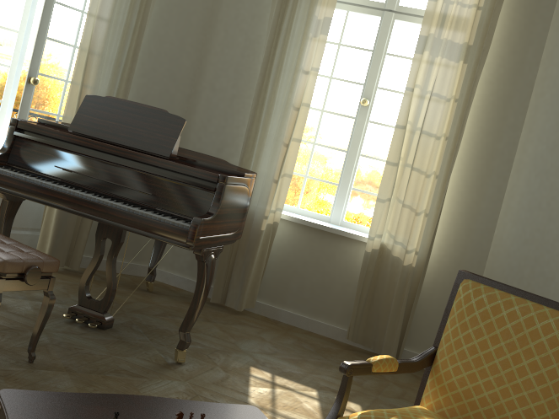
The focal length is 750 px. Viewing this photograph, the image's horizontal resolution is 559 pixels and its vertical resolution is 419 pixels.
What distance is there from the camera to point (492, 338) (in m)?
2.86

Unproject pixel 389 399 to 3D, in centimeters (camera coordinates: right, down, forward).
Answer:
(70, 121, 485)

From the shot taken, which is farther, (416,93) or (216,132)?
(216,132)

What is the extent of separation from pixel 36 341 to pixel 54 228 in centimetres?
208

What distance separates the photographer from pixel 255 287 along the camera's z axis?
603 cm

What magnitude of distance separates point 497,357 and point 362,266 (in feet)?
9.70

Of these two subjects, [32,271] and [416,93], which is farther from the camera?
[416,93]

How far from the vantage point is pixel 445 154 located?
5628mm

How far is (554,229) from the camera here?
523cm

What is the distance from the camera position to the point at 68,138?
14.8 feet

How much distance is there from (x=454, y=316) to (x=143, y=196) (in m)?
2.08

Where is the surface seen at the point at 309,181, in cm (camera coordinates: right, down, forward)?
(25, -24, 642)

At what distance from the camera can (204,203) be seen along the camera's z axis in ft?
14.0

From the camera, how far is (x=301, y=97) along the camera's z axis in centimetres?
584

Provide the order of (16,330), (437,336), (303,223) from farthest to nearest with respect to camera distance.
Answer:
(303,223) → (16,330) → (437,336)

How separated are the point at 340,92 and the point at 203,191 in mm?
2444

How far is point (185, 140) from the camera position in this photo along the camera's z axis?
21.0ft

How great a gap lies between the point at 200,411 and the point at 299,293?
12.1ft

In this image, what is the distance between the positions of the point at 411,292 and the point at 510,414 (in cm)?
298

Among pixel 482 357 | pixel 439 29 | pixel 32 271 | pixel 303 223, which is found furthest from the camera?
pixel 303 223

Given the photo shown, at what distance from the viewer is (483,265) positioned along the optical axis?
5724 millimetres

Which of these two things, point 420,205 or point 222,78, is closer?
point 420,205

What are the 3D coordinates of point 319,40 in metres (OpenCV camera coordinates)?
(0.31, -1.33, 5.88)
